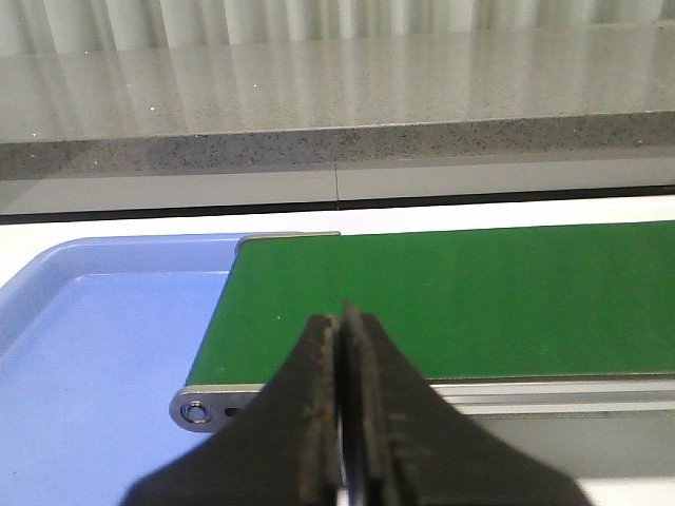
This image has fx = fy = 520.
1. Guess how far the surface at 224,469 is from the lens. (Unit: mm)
62 millimetres.
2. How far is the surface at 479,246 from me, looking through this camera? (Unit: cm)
Roughly 36.1 centimetres from the viewpoint.
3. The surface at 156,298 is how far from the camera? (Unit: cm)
It's about 44.7 centimetres away.
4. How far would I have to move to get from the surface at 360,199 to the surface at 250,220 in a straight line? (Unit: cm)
I'd say 12.6 centimetres.
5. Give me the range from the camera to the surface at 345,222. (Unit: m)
Its depth is about 0.548 metres.
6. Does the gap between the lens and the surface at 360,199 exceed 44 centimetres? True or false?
True.
